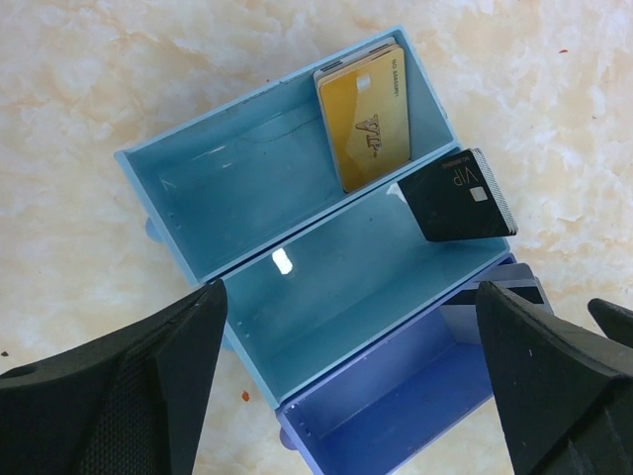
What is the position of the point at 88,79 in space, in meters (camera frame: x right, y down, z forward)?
(-0.140, -0.097, 0.274)

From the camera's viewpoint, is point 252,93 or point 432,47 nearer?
point 252,93

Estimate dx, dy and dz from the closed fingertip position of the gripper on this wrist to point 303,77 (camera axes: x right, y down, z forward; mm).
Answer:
(-19, -108, 90)

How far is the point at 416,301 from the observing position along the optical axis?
250 millimetres

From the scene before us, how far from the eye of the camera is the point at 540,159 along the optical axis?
13.23 inches

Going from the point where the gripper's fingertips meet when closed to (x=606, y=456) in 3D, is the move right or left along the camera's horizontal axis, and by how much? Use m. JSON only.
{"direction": "right", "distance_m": 0.038}

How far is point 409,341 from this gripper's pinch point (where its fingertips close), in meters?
0.188

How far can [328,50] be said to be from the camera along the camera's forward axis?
0.986ft

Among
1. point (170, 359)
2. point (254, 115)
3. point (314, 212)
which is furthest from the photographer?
point (314, 212)

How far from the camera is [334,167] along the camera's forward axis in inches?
11.84

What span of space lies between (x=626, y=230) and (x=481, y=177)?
22.6 cm

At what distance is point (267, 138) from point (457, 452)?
283 millimetres

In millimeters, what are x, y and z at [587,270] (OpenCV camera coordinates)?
(234, 29, 349)

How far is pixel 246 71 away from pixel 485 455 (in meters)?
0.347

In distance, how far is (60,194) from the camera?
0.897 ft

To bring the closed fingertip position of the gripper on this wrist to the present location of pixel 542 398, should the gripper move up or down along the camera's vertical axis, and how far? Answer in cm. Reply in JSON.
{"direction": "down", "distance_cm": 1.8}

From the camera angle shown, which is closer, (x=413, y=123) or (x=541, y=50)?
(x=413, y=123)

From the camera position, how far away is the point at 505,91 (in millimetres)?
327

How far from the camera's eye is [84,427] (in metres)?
0.074

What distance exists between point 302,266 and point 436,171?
0.111 m

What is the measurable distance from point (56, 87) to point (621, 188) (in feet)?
1.428

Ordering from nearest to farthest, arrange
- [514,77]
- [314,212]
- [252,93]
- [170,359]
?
[170,359]
[252,93]
[314,212]
[514,77]

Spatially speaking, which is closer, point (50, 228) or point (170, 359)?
point (170, 359)

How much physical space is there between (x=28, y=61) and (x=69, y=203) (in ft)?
0.284

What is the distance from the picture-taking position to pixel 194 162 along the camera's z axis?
284 mm

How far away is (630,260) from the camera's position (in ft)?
1.172

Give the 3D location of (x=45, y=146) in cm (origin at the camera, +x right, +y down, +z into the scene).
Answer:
(-16.4, -5.5, 27.1)
